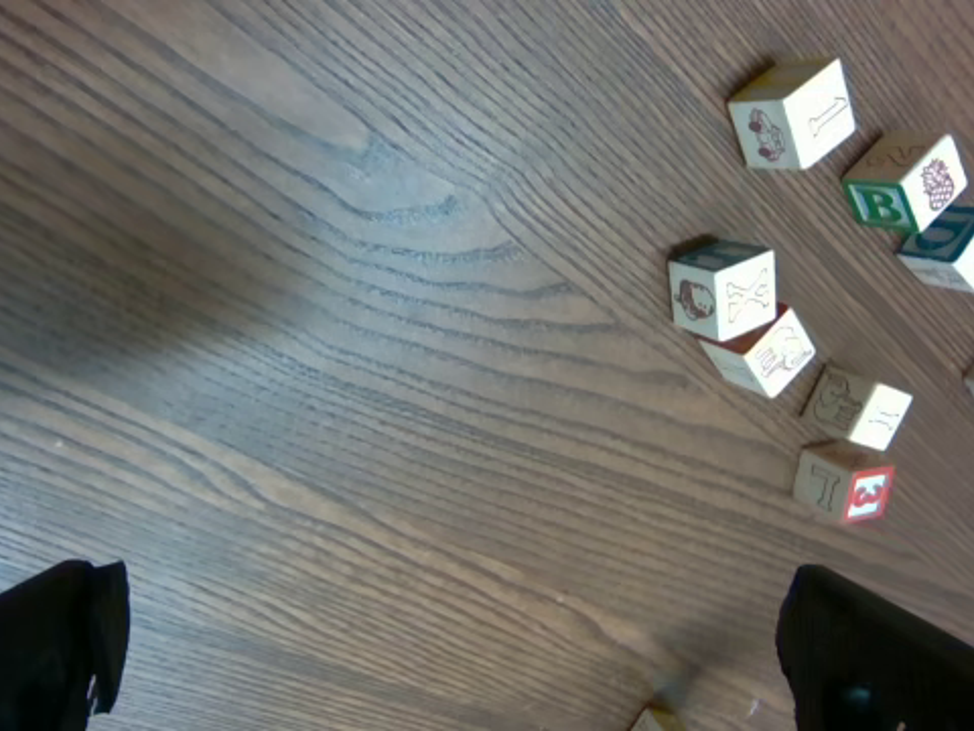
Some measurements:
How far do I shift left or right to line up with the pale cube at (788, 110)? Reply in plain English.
The lateral offset of the pale cube at (788, 110) from the gripper fingertips is 13.7 centimetres to the right.
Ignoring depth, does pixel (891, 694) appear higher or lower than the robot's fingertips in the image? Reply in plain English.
In the image, pixel (891, 694) appears lower than the robot's fingertips.
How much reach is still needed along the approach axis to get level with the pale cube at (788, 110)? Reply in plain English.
The approach-axis offset between the TCP and the pale cube at (788, 110) is 19.6 centimetres.
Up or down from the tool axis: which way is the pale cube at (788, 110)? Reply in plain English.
To aim directly at the pale cube at (788, 110), the end effector must shift, in its own frame, up.
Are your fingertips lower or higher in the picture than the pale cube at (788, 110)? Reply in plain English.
In the picture, the fingertips appear lower than the pale cube at (788, 110).
